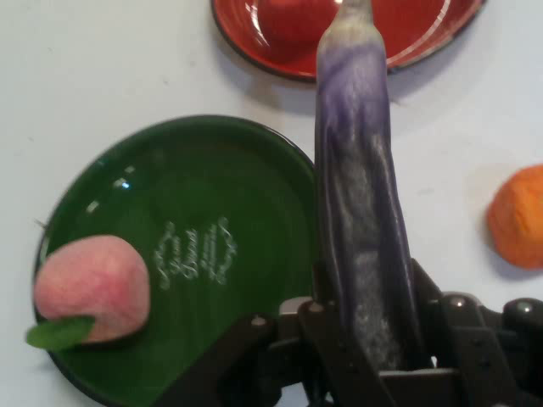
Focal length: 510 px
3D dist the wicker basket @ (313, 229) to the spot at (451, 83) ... Not found.
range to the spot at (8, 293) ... 16 inches.
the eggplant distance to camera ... 7 inches.
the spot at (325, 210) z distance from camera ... 7 inches.
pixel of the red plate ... (425, 42)
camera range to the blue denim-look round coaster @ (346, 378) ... Blue denim-look round coaster not visible.
